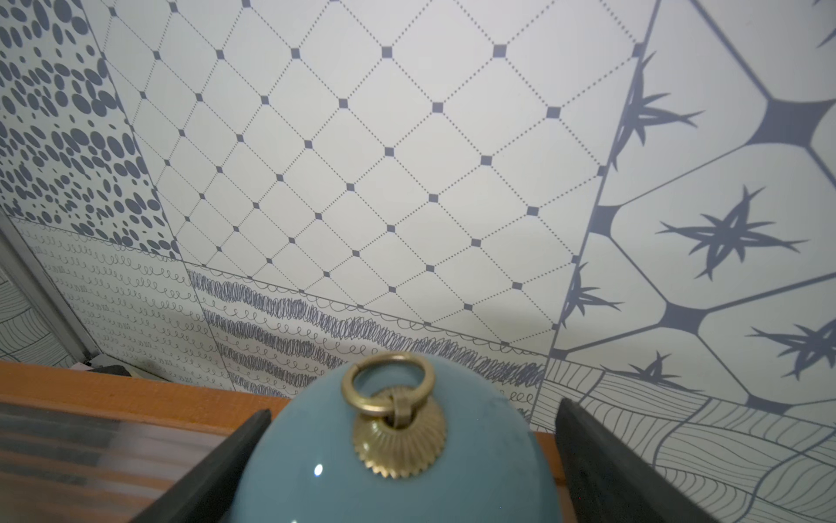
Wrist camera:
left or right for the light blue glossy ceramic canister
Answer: I'm going with left.
